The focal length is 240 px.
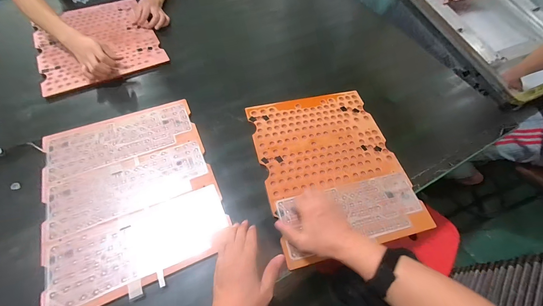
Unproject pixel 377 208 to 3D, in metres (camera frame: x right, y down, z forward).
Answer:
(0.219, 0.114, 0.502)

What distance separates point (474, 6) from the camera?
1.104 m

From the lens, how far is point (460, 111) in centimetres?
78.8

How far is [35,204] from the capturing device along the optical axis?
0.482 metres

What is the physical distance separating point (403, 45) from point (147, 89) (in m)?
0.953

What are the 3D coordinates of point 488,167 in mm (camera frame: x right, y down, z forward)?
(1040, 72, 1160)

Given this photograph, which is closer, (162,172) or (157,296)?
(157,296)

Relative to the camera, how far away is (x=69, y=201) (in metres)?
0.473

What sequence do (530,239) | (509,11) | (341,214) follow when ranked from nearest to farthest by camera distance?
(341,214), (509,11), (530,239)

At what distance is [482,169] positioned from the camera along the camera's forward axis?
116.6cm

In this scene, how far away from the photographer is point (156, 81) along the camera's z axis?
0.659m

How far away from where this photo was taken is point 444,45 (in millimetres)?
827

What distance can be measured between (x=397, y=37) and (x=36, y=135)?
1.205m

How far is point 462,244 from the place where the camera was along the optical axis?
1188 mm

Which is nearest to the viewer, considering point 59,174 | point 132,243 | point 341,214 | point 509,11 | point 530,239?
point 341,214

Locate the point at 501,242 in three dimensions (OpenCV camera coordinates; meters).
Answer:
(1.097, 0.428, 1.158)

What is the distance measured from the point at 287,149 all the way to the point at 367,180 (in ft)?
0.624

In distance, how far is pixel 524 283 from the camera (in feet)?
2.031

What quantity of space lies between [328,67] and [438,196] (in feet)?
2.938

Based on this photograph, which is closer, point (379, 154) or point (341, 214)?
point (341, 214)

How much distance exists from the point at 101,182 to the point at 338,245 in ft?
1.547

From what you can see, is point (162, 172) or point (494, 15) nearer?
point (162, 172)

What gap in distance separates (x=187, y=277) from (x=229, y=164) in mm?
230
